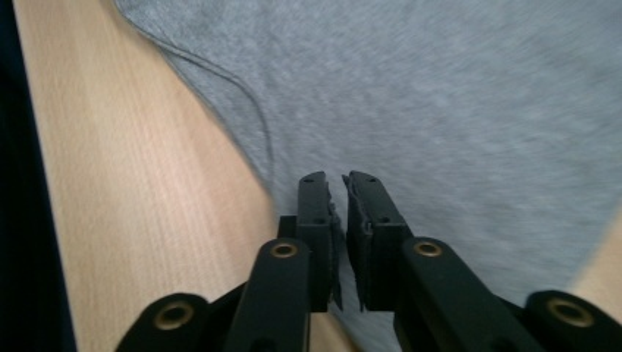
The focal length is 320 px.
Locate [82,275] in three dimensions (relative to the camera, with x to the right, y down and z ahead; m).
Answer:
(-0.080, 0.035, 0.112)

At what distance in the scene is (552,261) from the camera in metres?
0.111

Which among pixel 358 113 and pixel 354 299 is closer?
pixel 354 299

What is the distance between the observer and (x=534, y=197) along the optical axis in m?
0.125

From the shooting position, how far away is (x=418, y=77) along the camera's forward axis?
14.4 cm

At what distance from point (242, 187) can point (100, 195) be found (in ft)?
0.182

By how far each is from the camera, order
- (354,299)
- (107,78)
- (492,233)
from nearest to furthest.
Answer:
1. (354,299)
2. (492,233)
3. (107,78)

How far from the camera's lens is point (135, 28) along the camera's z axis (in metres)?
0.150

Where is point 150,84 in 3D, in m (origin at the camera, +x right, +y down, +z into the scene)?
(-0.072, -0.041, 0.143)

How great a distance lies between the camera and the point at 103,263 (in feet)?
0.372

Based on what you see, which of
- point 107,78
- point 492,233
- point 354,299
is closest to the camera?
point 354,299

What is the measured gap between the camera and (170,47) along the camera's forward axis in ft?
0.482

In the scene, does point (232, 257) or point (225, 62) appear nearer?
point (232, 257)

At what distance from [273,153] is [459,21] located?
11.5cm

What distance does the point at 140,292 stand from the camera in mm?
110

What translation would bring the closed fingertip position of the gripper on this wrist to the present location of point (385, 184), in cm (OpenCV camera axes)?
(1.9, -0.3, 0.9)

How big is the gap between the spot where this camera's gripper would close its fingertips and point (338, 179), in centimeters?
0.7

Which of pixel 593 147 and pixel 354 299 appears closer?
pixel 354 299

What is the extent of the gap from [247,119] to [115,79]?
2.54 inches

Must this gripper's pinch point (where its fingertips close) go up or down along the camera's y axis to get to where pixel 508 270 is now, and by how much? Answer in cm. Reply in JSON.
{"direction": "down", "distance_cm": 2.4}

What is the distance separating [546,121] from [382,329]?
116mm

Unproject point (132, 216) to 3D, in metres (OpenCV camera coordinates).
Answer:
(-0.068, 0.016, 0.122)

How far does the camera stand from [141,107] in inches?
5.46

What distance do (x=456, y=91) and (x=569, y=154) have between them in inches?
2.08

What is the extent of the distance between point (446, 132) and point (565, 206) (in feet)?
0.174

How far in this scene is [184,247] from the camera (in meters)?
0.117

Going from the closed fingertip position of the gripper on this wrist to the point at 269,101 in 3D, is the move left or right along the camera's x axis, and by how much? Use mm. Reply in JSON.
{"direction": "left", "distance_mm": 27}
